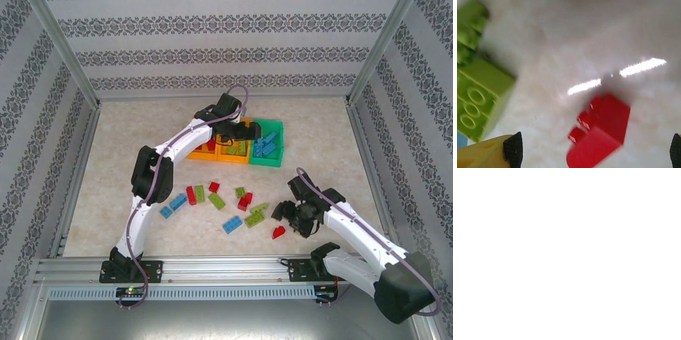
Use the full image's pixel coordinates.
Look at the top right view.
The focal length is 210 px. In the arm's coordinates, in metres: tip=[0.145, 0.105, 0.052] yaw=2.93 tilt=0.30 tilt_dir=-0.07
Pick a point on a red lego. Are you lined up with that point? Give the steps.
Red lego: at (599, 133)
Where the gripper would land: (615, 88)
Gap right in the image ≈ -0.002 m
Gap up in the image ≈ -0.010 m
Image right, in the arm's axes = (cos(yaw), sin(yaw)) = (cos(2.93), sin(2.93)) = (-0.978, 0.210)
Image up, in the arm's axes = (-sin(yaw), cos(yaw)) = (-0.210, -0.978)
Move = gap right * image right + gap up * image up = -0.002 * (-0.978, 0.210) + (-0.010) * (-0.210, -0.978) = (0.004, 0.009) m
New position = tip + move = (0.145, 0.105) + (0.004, 0.009) = (0.149, 0.114) m
Distance to move = sqrt(0.004^2 + 0.009^2) = 0.010 m
Lined up (within 0.02 m)? 0.010 < 0.02, so yes
